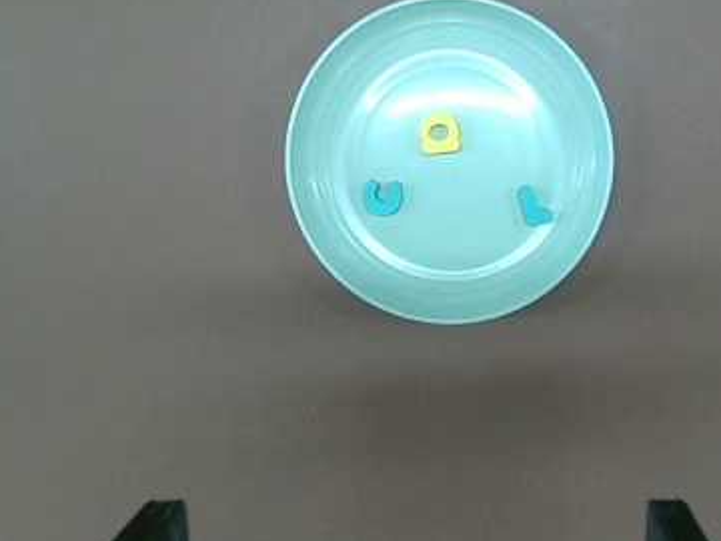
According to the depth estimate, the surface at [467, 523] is 520 mm from the camera.
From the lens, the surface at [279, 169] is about 503 mm away.
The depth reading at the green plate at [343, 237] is 490 mm.
